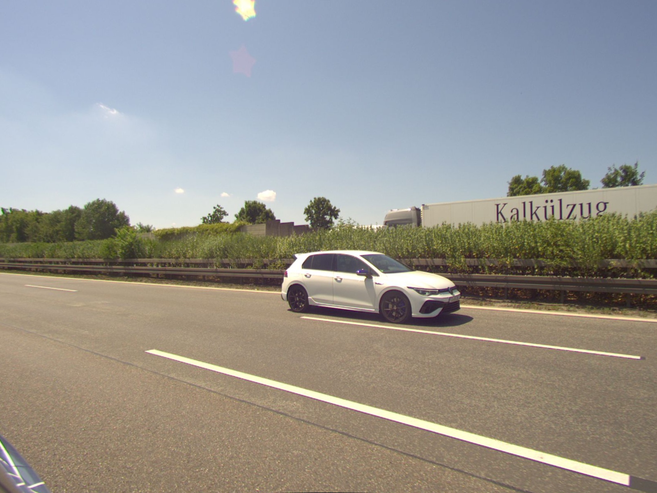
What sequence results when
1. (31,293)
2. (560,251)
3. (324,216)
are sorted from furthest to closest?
1. (324,216)
2. (31,293)
3. (560,251)

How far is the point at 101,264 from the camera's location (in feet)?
83.7

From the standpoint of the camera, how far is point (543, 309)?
368 inches

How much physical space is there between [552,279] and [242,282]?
7792mm

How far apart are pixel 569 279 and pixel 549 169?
25877mm

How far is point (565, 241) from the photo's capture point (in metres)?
10.1

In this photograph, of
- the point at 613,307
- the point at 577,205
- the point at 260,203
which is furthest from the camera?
the point at 260,203

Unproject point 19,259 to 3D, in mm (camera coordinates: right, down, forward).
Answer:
(-25784, 1047, 34100)

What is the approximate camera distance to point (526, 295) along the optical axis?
1086cm

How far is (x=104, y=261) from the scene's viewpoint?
2465 centimetres

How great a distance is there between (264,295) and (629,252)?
8.58m

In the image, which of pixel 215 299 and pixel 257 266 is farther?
pixel 215 299

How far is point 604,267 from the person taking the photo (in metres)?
9.50

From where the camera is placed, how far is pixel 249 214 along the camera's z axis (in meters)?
51.8

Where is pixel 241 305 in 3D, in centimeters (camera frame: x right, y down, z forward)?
(-235, 153, 1106)

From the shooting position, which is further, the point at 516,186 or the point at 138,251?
the point at 516,186

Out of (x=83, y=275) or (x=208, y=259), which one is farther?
(x=83, y=275)

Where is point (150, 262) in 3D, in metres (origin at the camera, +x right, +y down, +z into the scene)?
(-9.31, 0.79, 21.36)

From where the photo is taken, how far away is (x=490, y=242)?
11105 millimetres

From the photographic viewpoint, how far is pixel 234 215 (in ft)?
174

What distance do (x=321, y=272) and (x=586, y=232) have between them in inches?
253

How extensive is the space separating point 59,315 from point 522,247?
1166 centimetres

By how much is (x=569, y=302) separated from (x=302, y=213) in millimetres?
39549
